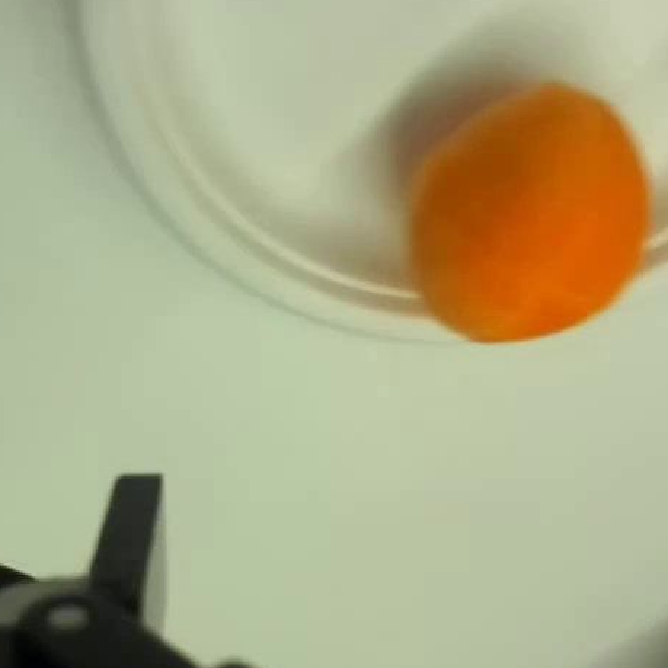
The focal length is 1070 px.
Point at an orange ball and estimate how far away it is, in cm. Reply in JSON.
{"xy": [529, 216], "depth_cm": 22.1}
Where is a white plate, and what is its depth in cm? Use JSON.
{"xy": [296, 25], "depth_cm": 23.0}
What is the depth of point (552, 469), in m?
0.335
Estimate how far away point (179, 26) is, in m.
0.228
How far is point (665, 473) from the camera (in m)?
0.337
